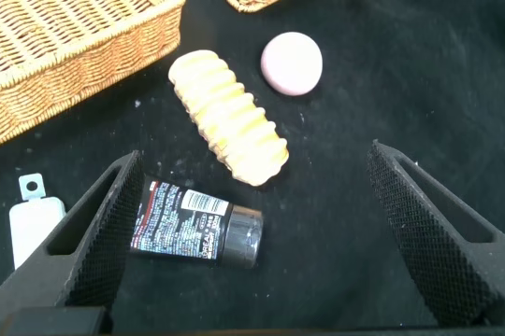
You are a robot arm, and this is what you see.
To grasp the ridged bread roll, the gripper must open about 6.1 centimeters.
From one end to the other, the ridged bread roll is roughly 14.3 centimeters.
